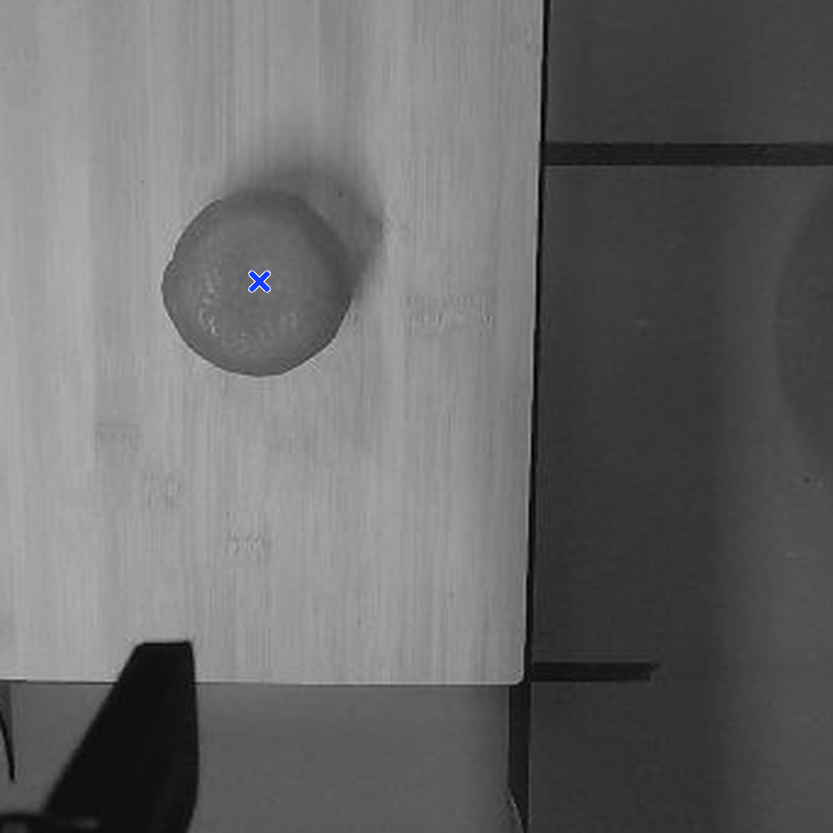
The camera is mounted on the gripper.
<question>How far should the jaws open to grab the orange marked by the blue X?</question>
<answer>73 mm</answer>
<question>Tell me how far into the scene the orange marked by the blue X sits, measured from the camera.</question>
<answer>420 mm</answer>
